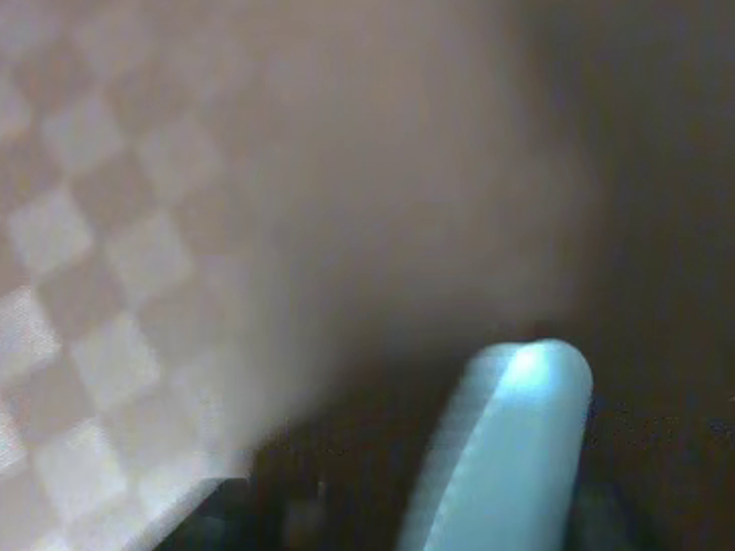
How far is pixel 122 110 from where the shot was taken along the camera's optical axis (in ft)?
0.390

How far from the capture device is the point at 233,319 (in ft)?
0.360

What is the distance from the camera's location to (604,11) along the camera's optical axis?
0.114 metres

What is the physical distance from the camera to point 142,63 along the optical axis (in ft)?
0.394

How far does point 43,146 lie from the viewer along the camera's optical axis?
11.9 cm

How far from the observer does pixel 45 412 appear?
0.360 feet

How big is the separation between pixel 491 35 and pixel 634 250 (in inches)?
1.77

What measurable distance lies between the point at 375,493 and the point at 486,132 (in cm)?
6.2

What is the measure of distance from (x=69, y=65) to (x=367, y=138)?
55 millimetres

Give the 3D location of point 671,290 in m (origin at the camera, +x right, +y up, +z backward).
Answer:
(0.049, -0.002, -0.103)

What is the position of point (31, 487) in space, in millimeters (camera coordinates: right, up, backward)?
(-54, -34, -108)

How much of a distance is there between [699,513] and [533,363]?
0.035 m

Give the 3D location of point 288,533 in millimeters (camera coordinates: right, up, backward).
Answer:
(-12, -40, -102)

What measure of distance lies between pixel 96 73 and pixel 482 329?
8.2 cm

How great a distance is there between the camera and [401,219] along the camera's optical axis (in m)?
0.110

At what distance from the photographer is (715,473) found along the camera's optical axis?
0.319 ft

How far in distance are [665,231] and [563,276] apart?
0.061 feet

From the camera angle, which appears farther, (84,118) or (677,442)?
(84,118)

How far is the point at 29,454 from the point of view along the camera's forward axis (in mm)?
109

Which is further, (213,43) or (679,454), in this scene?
(213,43)
